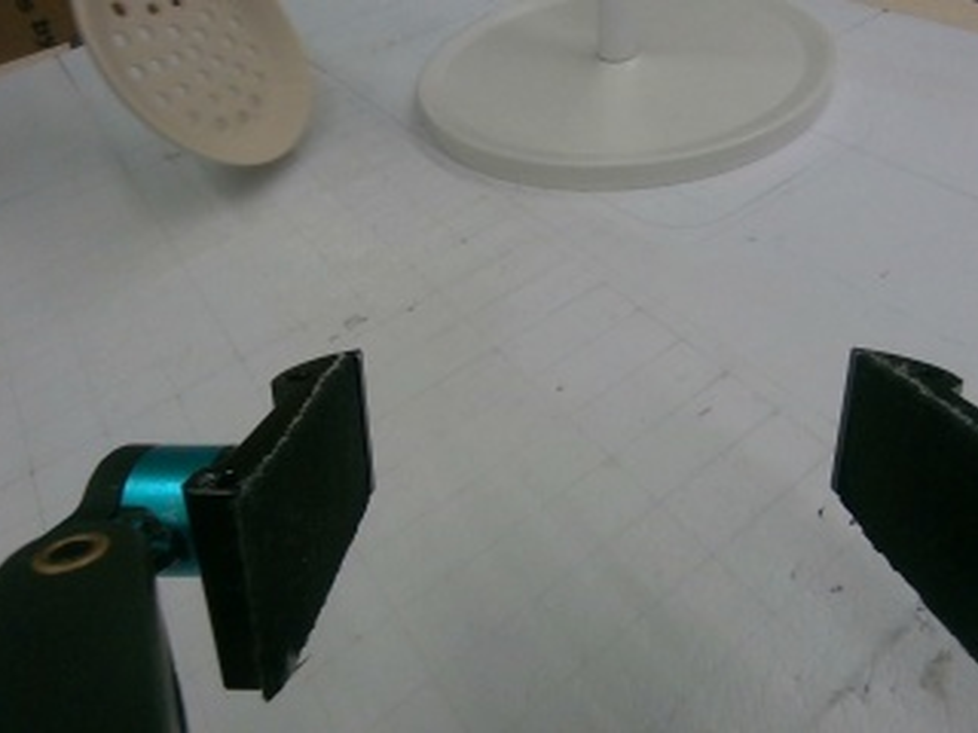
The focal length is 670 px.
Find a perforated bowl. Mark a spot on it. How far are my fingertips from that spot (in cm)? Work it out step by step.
Where the fingertips would meet: pixel (586, 404), depth ≈ 11.2 cm
Perforated bowl: pixel (200, 59), depth ≈ 30.0 cm
Forward = object depth - fingertip depth = 30.0 - 11.2 = 18.8 cm
Right of the fingertips ≈ -16.1 cm
Down from the fingertips ≈ -14.6 cm
Total distance = √(forward² + right² + down²) = √(18.8² + (-16.1)² + (-14.6)²) = 28.7 cm
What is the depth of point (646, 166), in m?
0.27
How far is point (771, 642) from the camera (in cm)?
15.0
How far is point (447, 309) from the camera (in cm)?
23.8
